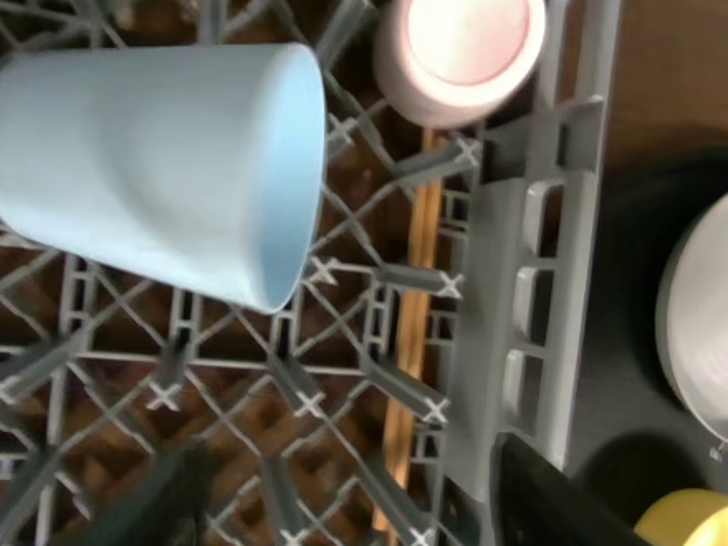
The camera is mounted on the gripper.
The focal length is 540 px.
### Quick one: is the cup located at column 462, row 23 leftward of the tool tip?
no

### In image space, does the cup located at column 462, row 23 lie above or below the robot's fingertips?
In the picture, the cup located at column 462, row 23 is above the robot's fingertips.

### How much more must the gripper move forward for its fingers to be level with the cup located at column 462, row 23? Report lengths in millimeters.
It's 146mm.

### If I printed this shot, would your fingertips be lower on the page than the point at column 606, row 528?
No.

